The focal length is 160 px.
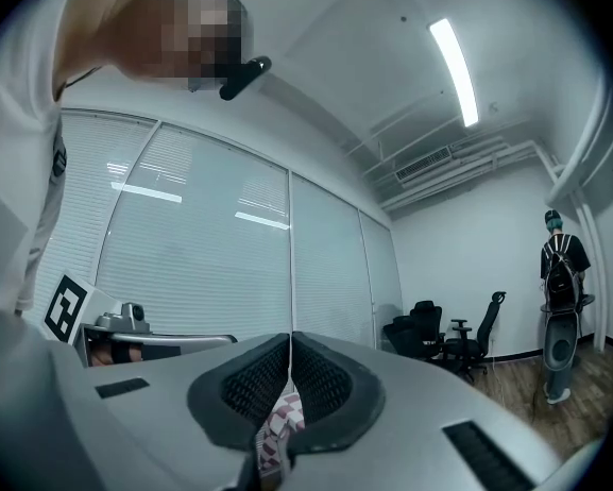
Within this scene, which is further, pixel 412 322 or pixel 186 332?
pixel 412 322

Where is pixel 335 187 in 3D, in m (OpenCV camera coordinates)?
(0.329, -0.658, 1.769)

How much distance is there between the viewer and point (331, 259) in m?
1.396

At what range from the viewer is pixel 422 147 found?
209.7 centimetres

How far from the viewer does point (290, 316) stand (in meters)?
0.967

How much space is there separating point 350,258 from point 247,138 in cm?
143.6

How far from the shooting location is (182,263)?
0.651m

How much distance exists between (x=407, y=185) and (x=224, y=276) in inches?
108.01

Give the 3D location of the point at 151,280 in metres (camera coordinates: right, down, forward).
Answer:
(-0.706, 0.151, 0.531)

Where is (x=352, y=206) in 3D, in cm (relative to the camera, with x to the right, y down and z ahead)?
(56.6, -48.0, 193.7)

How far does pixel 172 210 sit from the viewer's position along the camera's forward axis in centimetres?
67.0

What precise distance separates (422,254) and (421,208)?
808 mm

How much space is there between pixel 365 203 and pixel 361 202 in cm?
13.3

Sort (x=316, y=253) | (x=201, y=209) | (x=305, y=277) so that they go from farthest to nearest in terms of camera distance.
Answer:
(x=316, y=253)
(x=305, y=277)
(x=201, y=209)

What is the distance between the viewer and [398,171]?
2138 mm

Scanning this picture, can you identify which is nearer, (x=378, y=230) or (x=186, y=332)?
(x=186, y=332)

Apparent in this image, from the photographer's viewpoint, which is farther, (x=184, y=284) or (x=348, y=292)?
(x=348, y=292)

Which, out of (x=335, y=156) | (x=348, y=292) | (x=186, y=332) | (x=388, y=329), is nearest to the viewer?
(x=186, y=332)

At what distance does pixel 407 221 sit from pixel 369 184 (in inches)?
37.89

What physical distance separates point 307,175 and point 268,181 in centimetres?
47.2

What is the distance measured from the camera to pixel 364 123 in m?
1.854

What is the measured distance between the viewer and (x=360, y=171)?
252.6 centimetres

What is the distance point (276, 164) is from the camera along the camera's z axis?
1262 millimetres
